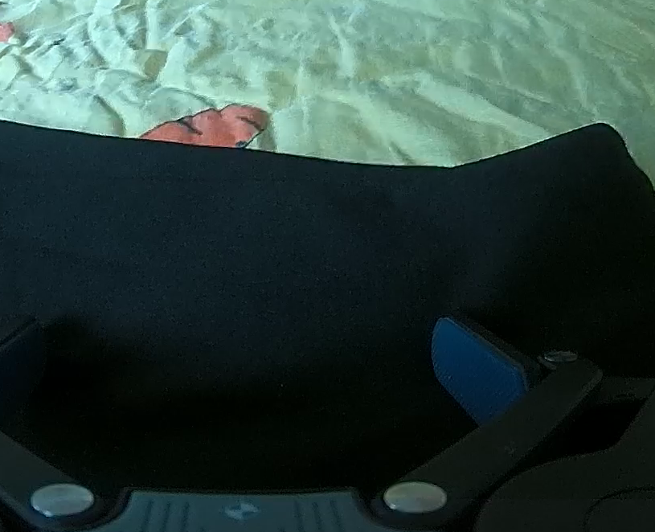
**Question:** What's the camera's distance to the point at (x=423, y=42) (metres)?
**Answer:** 0.299 m

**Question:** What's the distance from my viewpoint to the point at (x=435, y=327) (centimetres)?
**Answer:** 13.4 cm

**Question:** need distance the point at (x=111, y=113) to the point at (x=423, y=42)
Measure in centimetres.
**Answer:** 16.5 cm

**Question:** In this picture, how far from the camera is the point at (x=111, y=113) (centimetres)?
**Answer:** 23.8 cm

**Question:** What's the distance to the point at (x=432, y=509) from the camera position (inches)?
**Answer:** 2.4 in

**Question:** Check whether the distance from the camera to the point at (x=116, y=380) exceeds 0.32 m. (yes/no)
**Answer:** no

